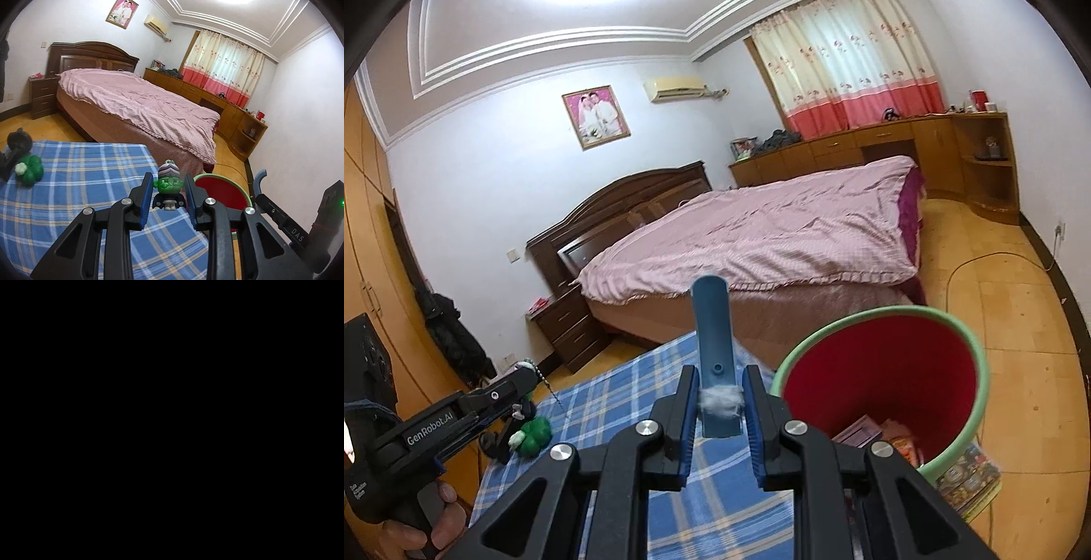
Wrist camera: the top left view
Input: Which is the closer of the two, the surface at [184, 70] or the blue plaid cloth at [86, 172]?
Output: the blue plaid cloth at [86, 172]
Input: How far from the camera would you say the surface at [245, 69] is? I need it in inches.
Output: roughly 99.3 inches
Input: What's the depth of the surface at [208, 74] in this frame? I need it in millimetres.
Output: roughly 2902 millimetres
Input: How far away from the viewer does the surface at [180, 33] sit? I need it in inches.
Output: roughly 111.8 inches
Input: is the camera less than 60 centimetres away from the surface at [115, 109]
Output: nope
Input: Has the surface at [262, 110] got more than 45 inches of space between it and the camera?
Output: yep
